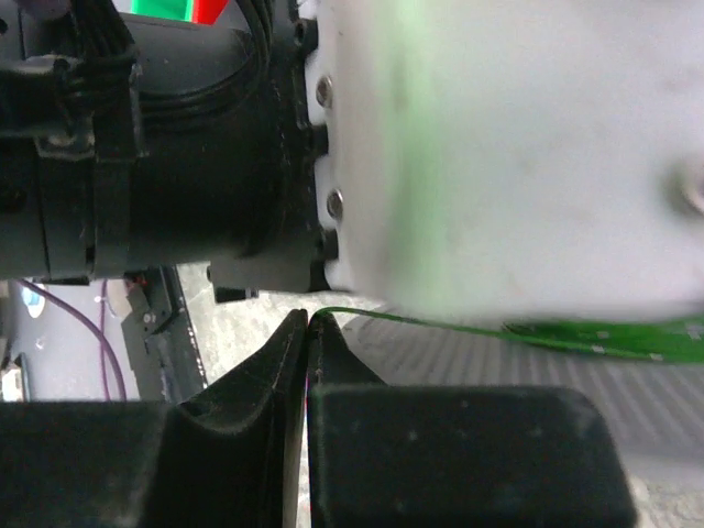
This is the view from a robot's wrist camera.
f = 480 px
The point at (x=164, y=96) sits 9 centimetres from the camera.
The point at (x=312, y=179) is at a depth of 9 centimetres.
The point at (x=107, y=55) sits 8 centimetres from the camera.
